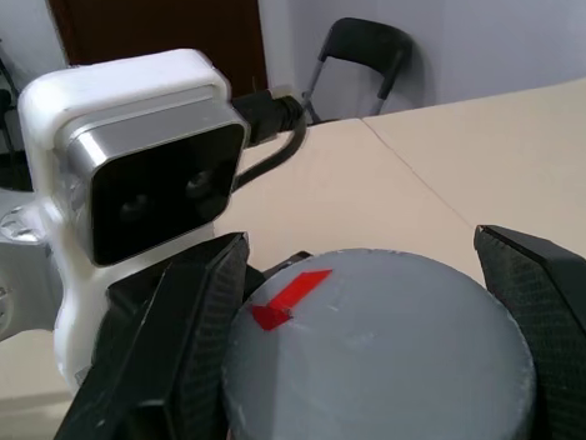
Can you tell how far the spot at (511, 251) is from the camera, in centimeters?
About 8.4 cm.
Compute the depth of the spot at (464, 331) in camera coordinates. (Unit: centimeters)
That's 7.4 cm.
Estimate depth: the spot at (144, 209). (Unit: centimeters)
Somewhere near 12.2 cm.
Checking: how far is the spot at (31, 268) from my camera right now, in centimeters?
Looks like 19.7 cm.
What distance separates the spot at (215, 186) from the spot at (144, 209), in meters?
It's about 0.020 m.
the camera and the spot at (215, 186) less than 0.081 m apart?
no
